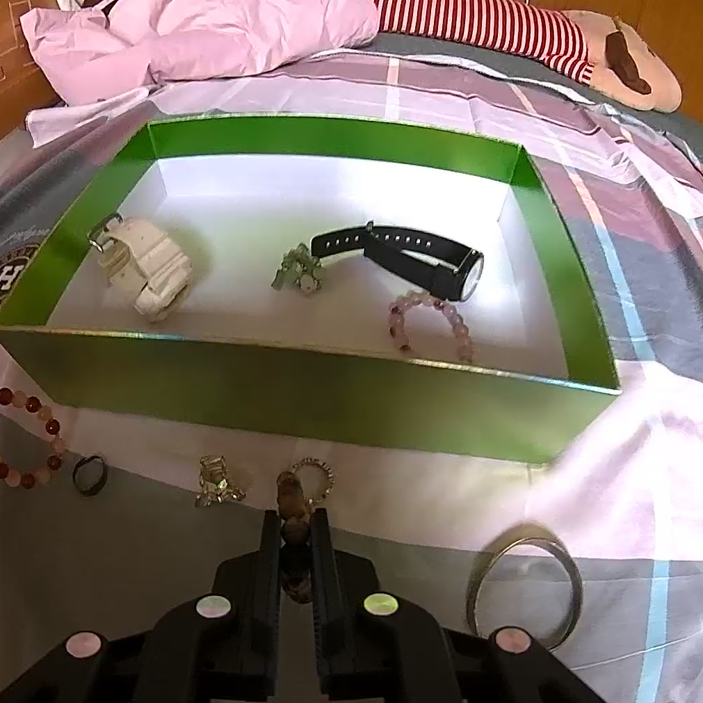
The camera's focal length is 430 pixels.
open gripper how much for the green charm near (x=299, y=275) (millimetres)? Roughly 27mm.
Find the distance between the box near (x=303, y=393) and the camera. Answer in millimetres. Roughly 170mm.
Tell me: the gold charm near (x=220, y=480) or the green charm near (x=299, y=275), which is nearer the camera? The gold charm.
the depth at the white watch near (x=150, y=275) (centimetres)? Roughly 20.5cm.
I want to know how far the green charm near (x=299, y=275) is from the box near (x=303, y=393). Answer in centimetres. Roughly 11.0cm.
